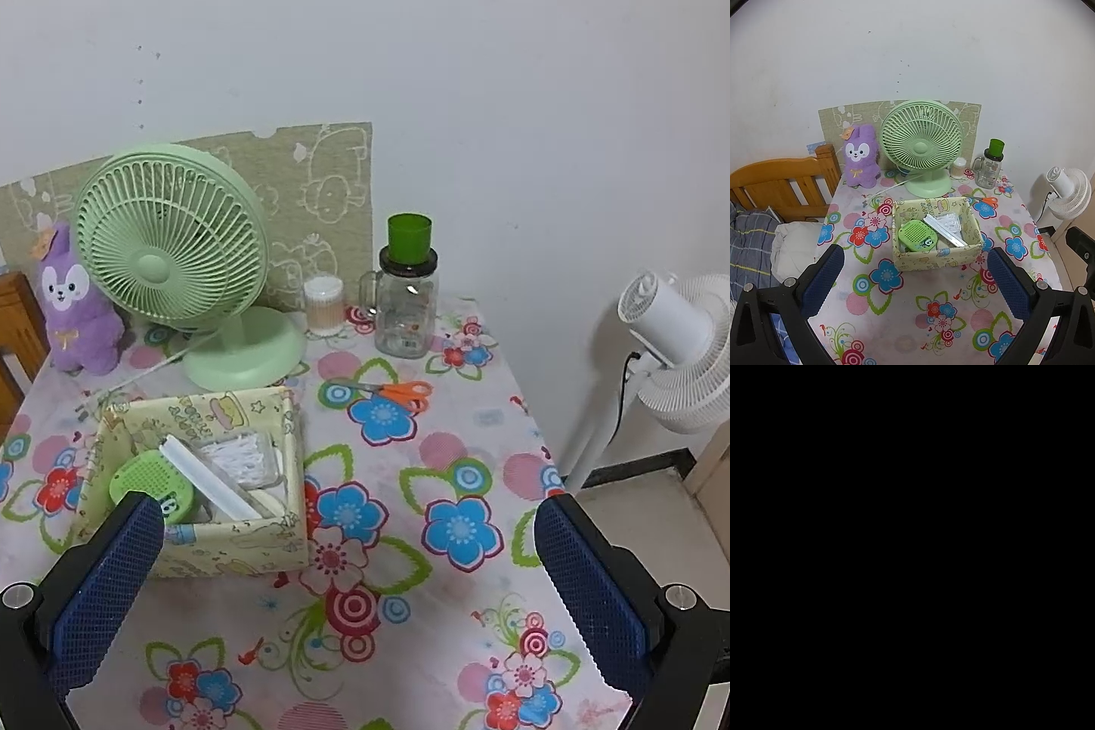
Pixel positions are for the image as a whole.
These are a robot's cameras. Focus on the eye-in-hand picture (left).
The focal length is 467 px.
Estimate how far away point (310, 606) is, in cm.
37.6
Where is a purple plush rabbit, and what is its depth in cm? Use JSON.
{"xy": [76, 310], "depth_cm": 56.8}
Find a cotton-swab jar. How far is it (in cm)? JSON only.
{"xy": [323, 306], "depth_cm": 63.2}
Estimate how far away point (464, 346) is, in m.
0.636
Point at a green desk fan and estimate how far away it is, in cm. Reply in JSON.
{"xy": [171, 246], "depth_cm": 40.1}
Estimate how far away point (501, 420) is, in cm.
53.3
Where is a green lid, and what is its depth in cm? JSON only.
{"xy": [410, 240], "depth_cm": 51.7}
